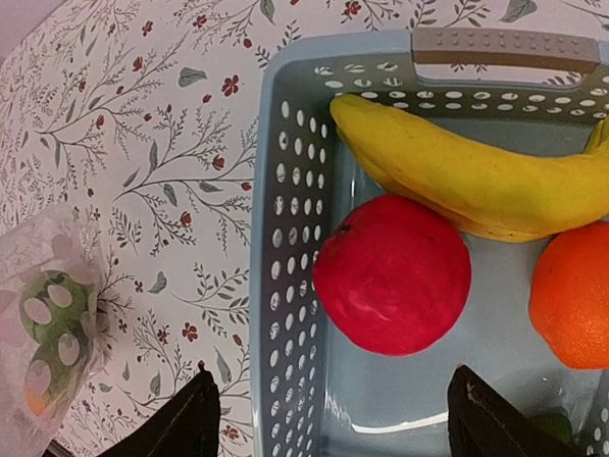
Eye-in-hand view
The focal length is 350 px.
Pushing the basket at pixel (x=327, y=398) to the yellow banana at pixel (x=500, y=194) moves it, in depth from the camera, closer
In the frame, the yellow banana relative to the red fruit at pixel (x=393, y=270) is on the right.
versus the basket at pixel (x=327, y=398), the red fruit at pixel (x=393, y=270) in camera depth: closer
Considering only the image's vertical axis, the way the basket at pixel (x=327, y=398) lies from the red fruit at pixel (x=393, y=270) is down.
Gripper direction (vertical, image) to get away from the yellow banana: down.
